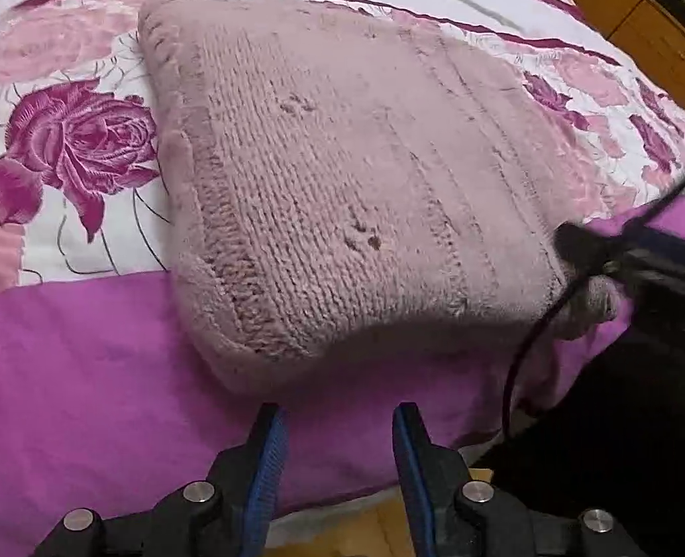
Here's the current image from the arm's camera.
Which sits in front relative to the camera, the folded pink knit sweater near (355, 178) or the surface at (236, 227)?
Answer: surface at (236, 227)
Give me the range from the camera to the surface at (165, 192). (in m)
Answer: 0.163
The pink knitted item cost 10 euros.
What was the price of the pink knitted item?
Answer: 10 euros
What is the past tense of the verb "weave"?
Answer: Wove
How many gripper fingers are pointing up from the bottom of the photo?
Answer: There are two gripper fingers.
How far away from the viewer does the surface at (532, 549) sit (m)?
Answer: 0.057
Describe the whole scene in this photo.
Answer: A soft pink knitted item lies on a bed with floral and plain purple fabric. Dark gripper fingers with blue inner faces reach in from the bottom edge, and a black cable hangs on the right.
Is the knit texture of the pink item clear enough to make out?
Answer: Yes, clearly visible
